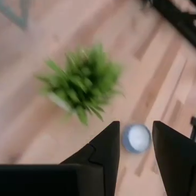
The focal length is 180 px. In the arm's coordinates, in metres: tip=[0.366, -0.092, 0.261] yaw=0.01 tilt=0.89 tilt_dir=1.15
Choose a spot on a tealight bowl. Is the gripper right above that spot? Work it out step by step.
Tealight bowl: pixel (136, 138)
Going straight down, the gripper lands at: (62, 164)
Offset right in the image ≈ 0.139 m
Offset up in the image ≈ 0.054 m
Image right, in the arm's axes = (cos(yaw), sin(yaw)) = (cos(0.01), sin(0.01)) = (1.000, 0.010)
Image up, in the arm's axes = (-sin(yaw), cos(yaw)) = (-0.010, 1.000)
Move = offset right × image right + offset up × image up = 0.139 × (1.000, 0.010) + 0.054 × (-0.010, 1.000) = (0.138, 0.055) m
New position = tip + move = (0.366, -0.092) + (0.138, 0.055) = (0.504, -0.037) m
Length of the move = √(0.138² + 0.055²) = 0.149 m
Lined up (within 0.02 m)? 0.149 ≥ 0.02, so no
